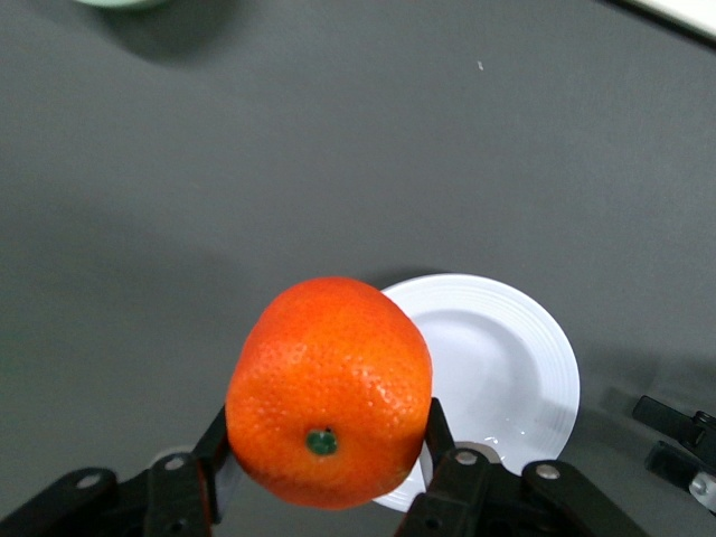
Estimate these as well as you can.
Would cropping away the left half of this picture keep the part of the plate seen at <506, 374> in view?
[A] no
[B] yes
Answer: [B]
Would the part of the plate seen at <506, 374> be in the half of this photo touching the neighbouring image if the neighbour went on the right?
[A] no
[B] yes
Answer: [B]
